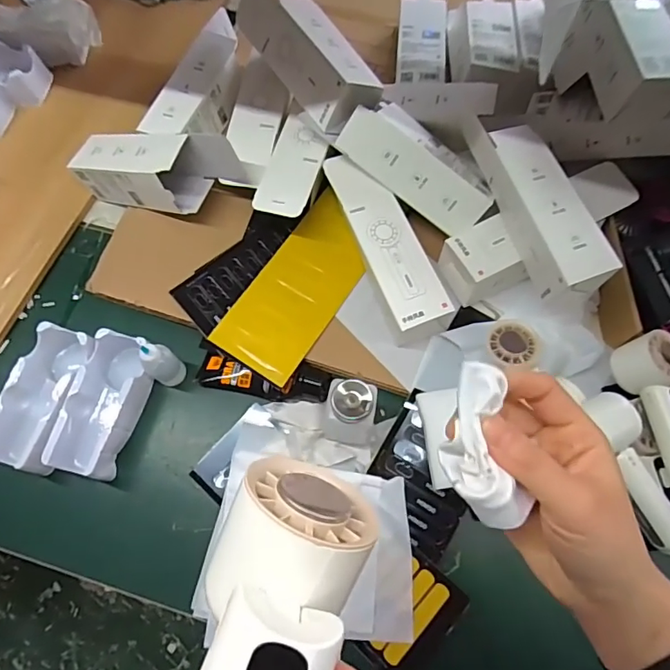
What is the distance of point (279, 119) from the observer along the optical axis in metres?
0.653

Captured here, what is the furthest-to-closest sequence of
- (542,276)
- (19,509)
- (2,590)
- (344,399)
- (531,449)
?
(2,590) > (19,509) > (542,276) > (344,399) > (531,449)

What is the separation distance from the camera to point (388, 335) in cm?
60.1

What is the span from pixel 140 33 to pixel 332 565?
2.973ft

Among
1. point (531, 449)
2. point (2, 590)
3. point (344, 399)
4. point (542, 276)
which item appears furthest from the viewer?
point (2, 590)

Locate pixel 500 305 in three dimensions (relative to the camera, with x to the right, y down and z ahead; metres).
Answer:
(0.200, -0.036, 0.607)

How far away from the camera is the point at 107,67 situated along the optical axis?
78.7 centimetres

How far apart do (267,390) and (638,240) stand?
0.474 m

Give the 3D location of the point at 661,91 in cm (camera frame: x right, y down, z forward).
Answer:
(33.9, -25.2, 52.1)

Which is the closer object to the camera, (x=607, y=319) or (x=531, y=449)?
(x=531, y=449)

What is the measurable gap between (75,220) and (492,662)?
2.400 feet

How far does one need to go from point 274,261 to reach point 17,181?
0.386 metres

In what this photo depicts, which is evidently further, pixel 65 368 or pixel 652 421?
pixel 65 368

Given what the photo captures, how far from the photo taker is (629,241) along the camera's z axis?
0.601 metres

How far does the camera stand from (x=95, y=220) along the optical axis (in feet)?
2.278

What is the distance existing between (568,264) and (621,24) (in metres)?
0.246

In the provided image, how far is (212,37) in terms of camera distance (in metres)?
0.698

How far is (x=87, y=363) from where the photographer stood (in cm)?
58.1

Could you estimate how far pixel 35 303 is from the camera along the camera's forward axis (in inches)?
25.82

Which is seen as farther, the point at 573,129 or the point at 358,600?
the point at 573,129

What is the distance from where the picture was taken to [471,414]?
0.782 ft

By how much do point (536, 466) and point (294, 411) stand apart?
1.261 feet

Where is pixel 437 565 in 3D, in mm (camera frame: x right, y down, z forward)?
(109, 245, 534)
